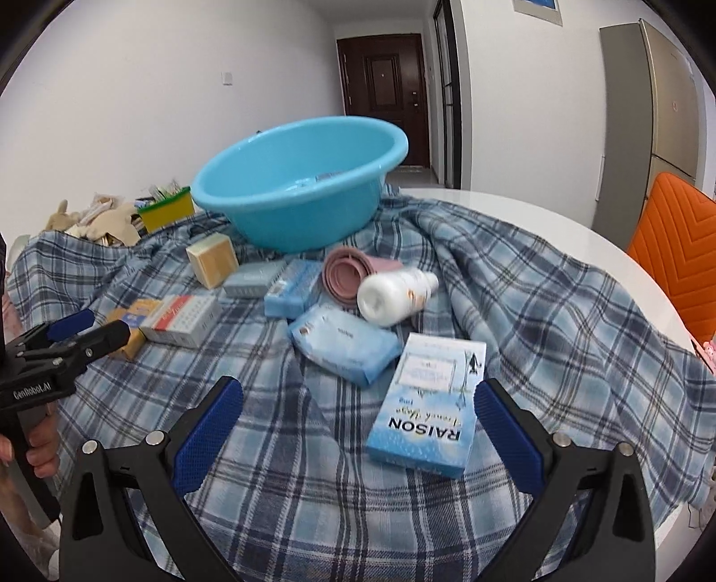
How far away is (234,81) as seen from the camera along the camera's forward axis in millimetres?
1058

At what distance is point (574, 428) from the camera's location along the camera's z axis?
4.78 inches

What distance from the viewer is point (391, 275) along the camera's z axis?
199mm

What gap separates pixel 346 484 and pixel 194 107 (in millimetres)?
1410

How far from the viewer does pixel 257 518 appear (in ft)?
0.38

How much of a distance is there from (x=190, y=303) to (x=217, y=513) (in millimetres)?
208

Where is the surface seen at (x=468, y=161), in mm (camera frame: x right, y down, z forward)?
(673, -831, 1399)

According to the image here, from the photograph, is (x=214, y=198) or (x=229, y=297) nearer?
(x=214, y=198)

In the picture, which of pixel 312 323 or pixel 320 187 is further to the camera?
pixel 320 187

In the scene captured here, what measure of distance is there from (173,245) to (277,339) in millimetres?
366

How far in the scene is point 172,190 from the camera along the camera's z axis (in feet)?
1.66

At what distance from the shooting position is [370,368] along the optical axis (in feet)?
0.58

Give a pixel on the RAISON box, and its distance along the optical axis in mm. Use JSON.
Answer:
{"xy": [429, 403], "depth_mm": 146}

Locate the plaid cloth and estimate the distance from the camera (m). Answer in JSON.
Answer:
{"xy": [537, 313], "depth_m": 0.207}

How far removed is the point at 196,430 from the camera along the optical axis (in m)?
0.07

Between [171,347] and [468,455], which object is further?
[171,347]

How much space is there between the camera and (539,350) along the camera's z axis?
7.31 inches

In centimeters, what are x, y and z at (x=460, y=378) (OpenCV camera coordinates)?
(6.3, 4.7, 15.4)

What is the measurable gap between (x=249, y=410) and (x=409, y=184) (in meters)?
3.38
